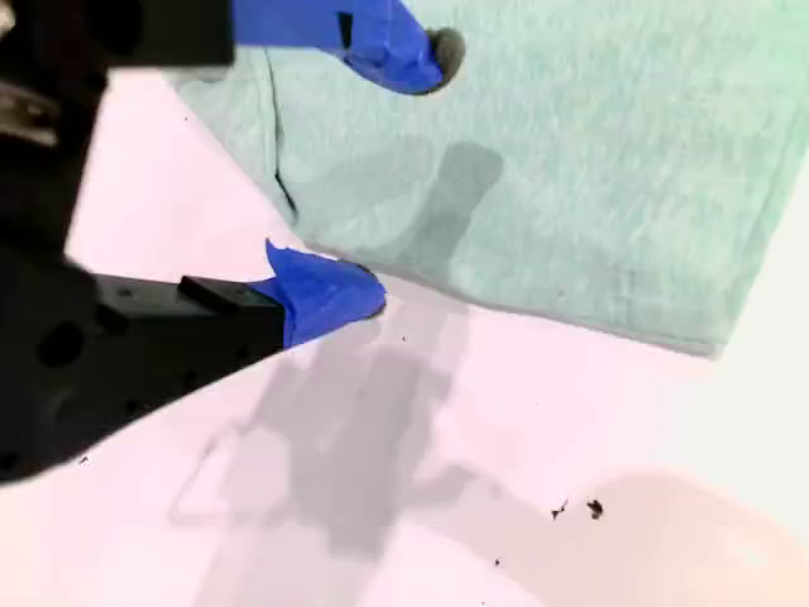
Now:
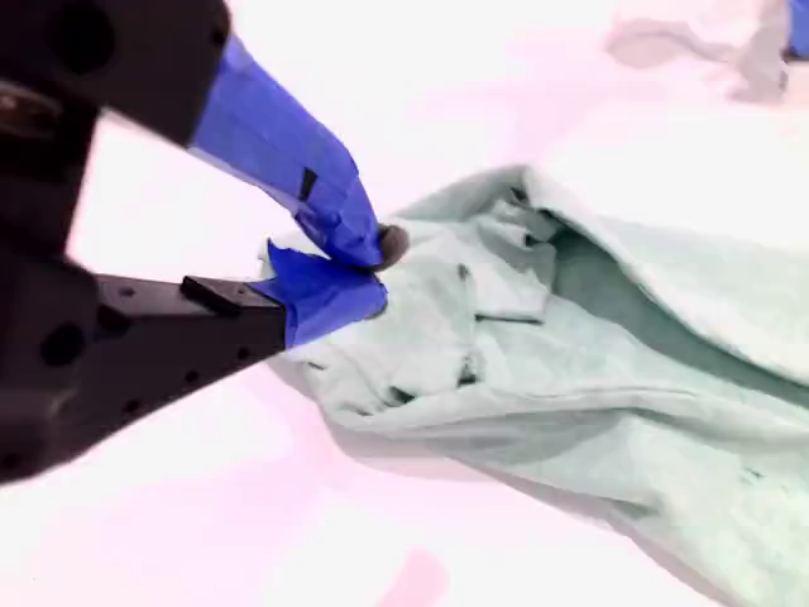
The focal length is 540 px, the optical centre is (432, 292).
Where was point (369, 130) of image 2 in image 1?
out of view
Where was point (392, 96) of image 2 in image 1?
out of view
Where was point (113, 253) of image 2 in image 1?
out of view
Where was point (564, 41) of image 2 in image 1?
out of view
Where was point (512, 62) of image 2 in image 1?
out of view
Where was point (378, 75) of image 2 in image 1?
out of view
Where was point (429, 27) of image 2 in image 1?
out of view
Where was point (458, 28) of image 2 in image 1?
out of view
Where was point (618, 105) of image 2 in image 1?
out of view
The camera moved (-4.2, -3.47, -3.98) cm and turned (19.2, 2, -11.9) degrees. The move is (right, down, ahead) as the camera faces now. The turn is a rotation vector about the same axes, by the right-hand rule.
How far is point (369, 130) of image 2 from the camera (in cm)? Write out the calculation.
Same point in image 1: out of view, so can't triangulate
Depth ≈ 35.2 cm
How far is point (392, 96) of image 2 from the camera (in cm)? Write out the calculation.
Same point in image 1: out of view, so can't triangulate
Depth ≈ 36.8 cm
